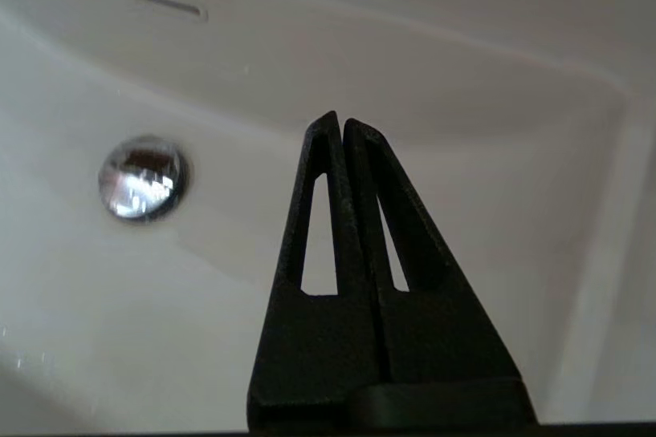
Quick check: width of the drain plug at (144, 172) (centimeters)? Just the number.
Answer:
6.9
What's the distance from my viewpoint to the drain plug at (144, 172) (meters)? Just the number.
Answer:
0.393
